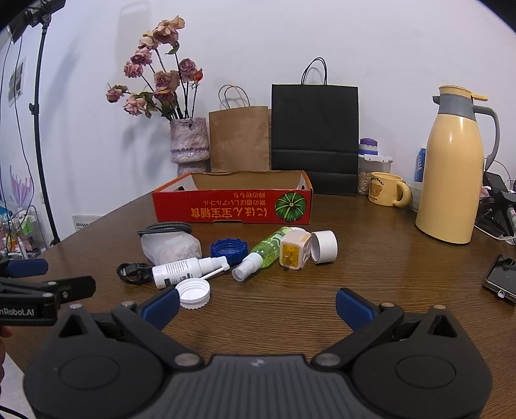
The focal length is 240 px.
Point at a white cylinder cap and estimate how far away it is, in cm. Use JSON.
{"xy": [325, 248], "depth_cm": 31.1}
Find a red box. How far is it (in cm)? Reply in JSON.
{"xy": [274, 197], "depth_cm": 45.0}
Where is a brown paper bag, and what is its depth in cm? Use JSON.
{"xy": [239, 131], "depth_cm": 72.4}
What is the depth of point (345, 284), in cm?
28.7
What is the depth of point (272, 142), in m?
0.67
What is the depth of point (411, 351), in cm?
5.2
